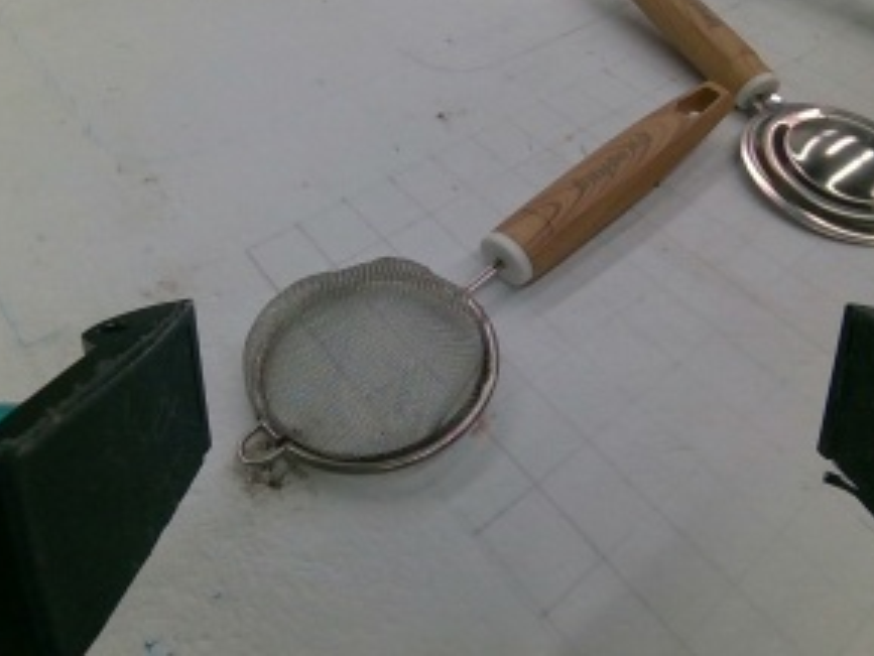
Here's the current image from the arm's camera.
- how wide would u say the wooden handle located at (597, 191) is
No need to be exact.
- Approx. 2 cm
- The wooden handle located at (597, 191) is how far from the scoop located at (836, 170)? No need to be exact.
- Approx. 10 cm
